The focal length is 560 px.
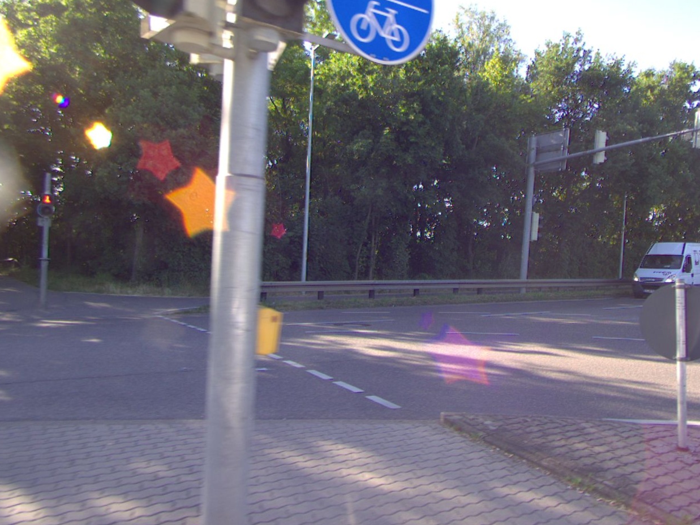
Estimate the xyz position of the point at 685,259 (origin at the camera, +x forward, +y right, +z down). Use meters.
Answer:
(25.17, 15.18, -0.12)

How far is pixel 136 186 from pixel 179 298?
157 inches

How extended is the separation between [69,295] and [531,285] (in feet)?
58.2

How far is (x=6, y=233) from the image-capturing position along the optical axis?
3025 cm

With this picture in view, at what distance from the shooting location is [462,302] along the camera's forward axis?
18.3 m

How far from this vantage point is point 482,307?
1677 centimetres

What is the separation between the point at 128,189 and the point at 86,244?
718 cm

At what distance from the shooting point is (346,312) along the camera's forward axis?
14315mm

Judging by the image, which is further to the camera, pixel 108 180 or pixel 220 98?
pixel 108 180

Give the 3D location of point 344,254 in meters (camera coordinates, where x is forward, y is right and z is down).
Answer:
(25.28, -0.24, -0.31)

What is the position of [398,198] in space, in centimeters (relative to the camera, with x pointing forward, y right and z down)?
(2197, 189, -243)

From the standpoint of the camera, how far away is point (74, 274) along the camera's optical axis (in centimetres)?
1939

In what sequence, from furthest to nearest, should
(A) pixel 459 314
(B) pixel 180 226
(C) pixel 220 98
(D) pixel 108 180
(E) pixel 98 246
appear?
(E) pixel 98 246
(B) pixel 180 226
(D) pixel 108 180
(A) pixel 459 314
(C) pixel 220 98

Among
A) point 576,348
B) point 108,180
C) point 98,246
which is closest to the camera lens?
point 576,348

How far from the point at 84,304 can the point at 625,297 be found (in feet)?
64.5

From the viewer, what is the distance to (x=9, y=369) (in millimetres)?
6392

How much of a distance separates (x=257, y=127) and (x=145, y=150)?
16.4 meters

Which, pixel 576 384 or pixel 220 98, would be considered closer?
pixel 220 98

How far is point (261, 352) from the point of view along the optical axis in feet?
26.3

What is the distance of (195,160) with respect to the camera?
17.6m

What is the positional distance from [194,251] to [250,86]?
1815 cm

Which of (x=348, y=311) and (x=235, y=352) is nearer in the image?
(x=235, y=352)

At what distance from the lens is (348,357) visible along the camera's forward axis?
25.6ft
